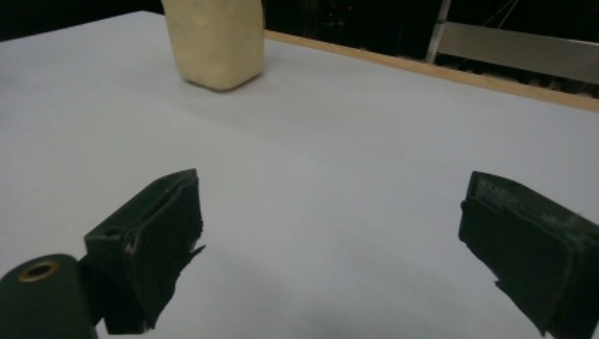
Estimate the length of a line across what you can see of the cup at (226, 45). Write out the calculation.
Physical span ≈ 9.8 cm
Edges: (171, 45), (263, 45)
Span in pixels = 263 - 171 = 92 px
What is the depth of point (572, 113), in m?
0.316
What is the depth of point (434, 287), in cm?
16.7
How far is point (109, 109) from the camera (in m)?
0.308
